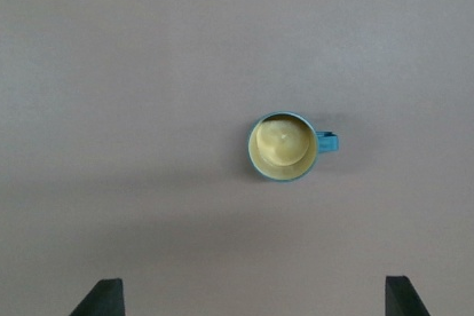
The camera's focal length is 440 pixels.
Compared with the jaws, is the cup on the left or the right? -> right
